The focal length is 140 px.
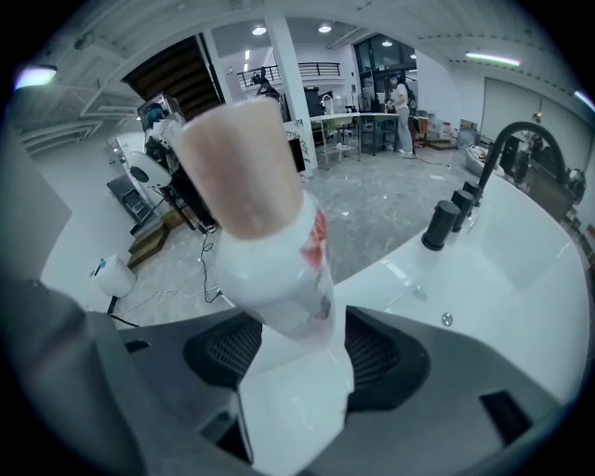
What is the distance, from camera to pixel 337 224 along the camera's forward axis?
116.7 cm

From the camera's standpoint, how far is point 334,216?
4.113ft

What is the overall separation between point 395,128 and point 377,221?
2.59 metres

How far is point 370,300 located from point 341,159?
2738 mm

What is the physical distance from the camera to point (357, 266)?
0.86 m

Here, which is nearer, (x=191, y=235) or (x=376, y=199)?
(x=376, y=199)

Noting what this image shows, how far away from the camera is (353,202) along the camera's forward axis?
52.69 inches

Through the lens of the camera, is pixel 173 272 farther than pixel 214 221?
No

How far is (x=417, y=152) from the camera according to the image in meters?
2.22

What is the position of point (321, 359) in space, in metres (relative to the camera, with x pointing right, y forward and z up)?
(0.030, 0.170, -0.178)

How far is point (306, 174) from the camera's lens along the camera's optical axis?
1853 millimetres

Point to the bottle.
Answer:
(271, 213)

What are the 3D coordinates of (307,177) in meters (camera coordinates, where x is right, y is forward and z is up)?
(0.092, 1.888, 0.875)

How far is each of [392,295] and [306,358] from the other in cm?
16.6

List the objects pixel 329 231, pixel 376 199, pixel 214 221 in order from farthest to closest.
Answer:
pixel 214 221
pixel 376 199
pixel 329 231

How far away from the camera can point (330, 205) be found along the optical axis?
4.503ft

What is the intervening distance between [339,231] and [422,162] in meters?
2.34

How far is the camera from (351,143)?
223.5 centimetres
